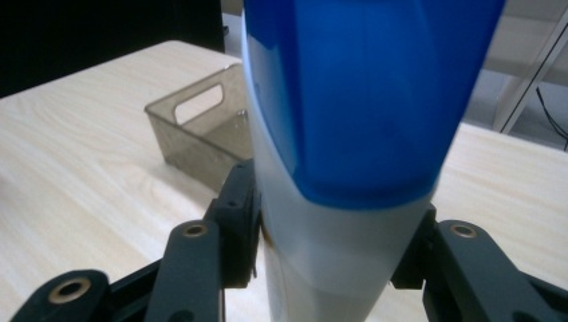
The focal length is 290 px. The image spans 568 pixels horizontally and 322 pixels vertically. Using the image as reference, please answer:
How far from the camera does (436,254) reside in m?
0.07

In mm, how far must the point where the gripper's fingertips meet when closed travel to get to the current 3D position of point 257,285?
171

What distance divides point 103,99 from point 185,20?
1113mm

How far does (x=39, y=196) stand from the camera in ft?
1.05

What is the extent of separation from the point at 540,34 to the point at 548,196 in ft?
4.14

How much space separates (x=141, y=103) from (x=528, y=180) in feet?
1.82

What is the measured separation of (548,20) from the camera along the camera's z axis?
1146 mm

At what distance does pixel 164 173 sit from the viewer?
34.9 centimetres

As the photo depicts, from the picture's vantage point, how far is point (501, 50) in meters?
1.28

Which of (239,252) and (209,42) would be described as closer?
(239,252)

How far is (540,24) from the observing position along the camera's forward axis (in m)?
1.17

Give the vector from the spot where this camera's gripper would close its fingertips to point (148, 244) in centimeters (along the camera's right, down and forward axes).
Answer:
(-13.8, 7.1, 16.4)

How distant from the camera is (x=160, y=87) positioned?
512 millimetres

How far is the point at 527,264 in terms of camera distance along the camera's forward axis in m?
0.27

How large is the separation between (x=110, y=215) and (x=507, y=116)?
67.19 inches

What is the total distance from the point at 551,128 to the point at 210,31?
1.90m

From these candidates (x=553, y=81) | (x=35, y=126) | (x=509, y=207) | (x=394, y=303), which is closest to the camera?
(x=394, y=303)

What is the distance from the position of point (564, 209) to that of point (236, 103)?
41.8 cm

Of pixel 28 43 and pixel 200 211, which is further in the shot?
pixel 28 43

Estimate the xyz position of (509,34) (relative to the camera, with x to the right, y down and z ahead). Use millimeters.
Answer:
(974, -548, 1238)

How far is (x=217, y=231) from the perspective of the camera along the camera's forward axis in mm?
70

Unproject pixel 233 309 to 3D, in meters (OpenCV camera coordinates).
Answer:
(-0.040, 0.119, 0.234)

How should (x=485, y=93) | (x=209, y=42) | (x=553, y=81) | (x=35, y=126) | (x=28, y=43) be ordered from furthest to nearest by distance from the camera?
1. (x=485, y=93)
2. (x=209, y=42)
3. (x=553, y=81)
4. (x=28, y=43)
5. (x=35, y=126)

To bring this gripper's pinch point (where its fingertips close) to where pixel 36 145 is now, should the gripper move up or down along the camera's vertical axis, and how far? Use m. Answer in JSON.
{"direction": "up", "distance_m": 0.030}

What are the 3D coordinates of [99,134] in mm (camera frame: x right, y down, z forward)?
(-258, -38, 407)

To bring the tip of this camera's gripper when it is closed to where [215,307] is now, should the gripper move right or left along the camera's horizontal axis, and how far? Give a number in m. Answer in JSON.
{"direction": "left", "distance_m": 0.020}
